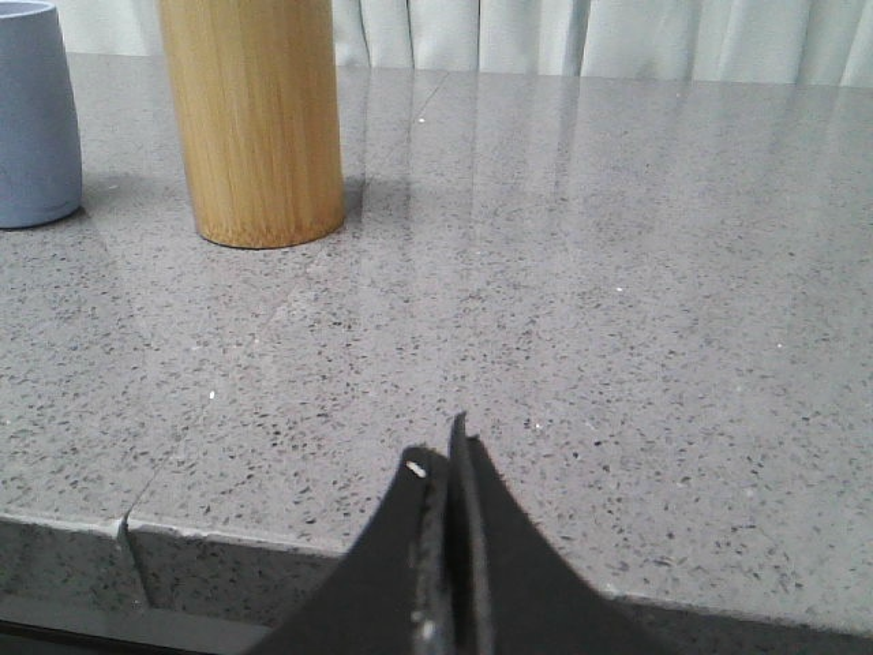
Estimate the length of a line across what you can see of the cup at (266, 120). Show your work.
Actual span ≈ 7.7 cm
Edges: (178, 126), (338, 116)
Apparent span = √((338 - 178)² + (126 - 116)²) = 160 px
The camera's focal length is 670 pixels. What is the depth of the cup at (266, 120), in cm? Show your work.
Depth = focal length · actual span / apparent span = 670 · 7.7 / 160 = 32.2 cm
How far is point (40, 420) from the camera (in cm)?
22.8
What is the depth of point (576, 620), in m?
0.065
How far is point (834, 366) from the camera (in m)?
0.259
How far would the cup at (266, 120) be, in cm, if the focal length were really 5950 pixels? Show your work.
Depth = focal length · actual span / apparent span = 5950 · 7.7 / 160 = 286.3 cm
